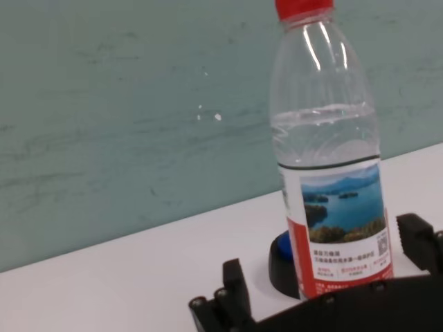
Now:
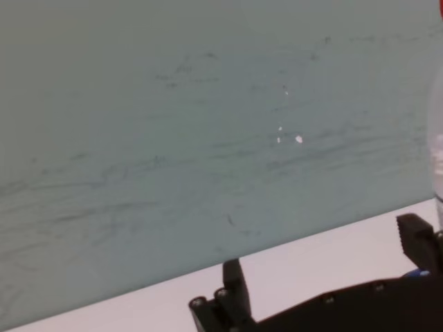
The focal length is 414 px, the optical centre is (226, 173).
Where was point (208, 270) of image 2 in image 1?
[134, 236]
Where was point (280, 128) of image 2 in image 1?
[200, 107]
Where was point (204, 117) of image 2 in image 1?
[126, 94]
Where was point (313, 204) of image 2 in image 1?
[231, 177]
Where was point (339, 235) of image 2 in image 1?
[252, 205]
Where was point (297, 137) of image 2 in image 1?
[216, 115]
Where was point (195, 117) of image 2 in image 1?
[117, 94]
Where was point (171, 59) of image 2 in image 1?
[92, 38]
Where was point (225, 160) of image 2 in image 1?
[148, 135]
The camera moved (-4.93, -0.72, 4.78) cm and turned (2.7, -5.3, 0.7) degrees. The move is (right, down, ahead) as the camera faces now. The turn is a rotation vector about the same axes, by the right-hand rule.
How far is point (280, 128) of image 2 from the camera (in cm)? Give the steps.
In image 1: (200, 107)
Lens distortion: small
Without the rotation = (200, 107) rotated by (-2.7, 5.3, -0.7) degrees = (238, 127)
Parallax in x = 238 − 280 = -42 px
Pixels from centre = 238 − 226 = 12 px
Depth = (focal length × move right − pixels from centre × move ahead) ÷ parallax = (414 × (-4.93) − 12 × 4.78) ÷ (-42) = (-2041.02 − 57.36) ÷ (-42) = -2098.38 ÷ (-42) = 50.0 cm
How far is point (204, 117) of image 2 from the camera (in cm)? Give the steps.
In image 1: (126, 94)
Lens distortion: small
Without the rotation = (126, 94) rotated by (-2.7, 5.3, -0.7) degrees = (166, 116)
Parallax in x = 166 − 204 = -38 px
Pixels from centre = 166 − 226 = -60 px
Depth = (focal length × move right − pixels from centre × move ahead) ÷ parallax = (414 × (-4.93) − (-60) × 4.78) ÷ (-38) = (-2041.02 − (-286.8)) ÷ (-38) = -1754.22 ÷ (-38) = 46.2 cm
